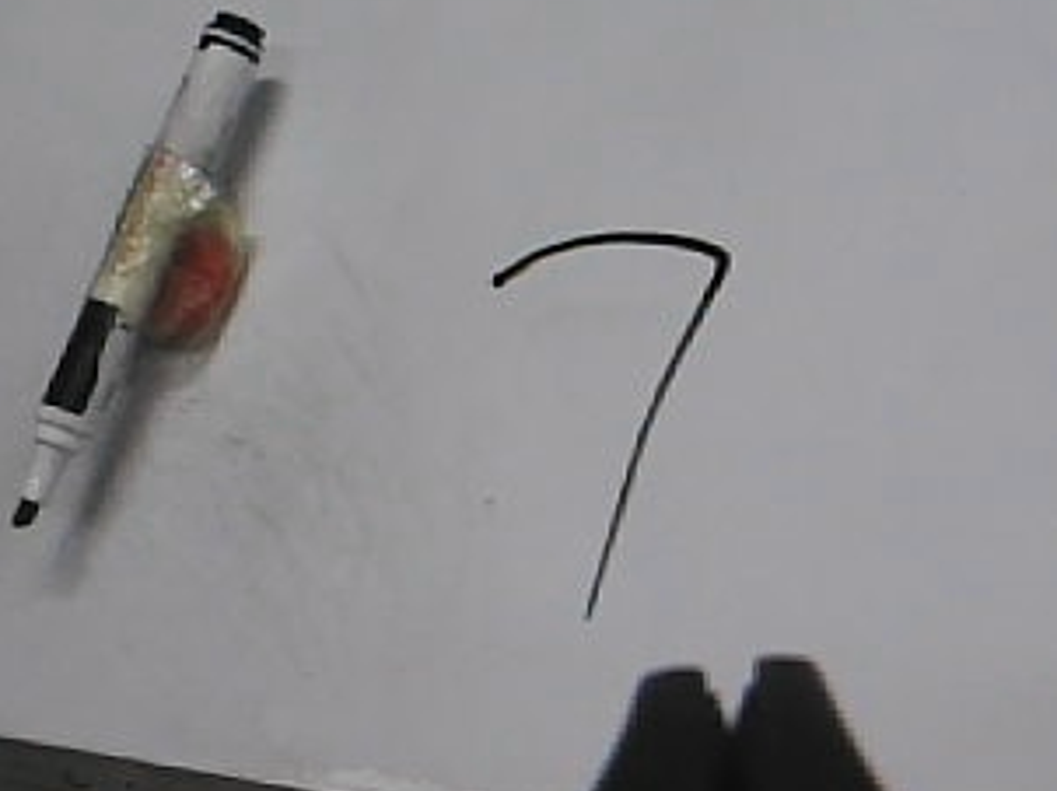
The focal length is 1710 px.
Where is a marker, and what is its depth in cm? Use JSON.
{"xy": [173, 190], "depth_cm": 42.8}
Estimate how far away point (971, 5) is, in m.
0.38
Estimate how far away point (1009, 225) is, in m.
0.36
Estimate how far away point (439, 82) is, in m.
0.43
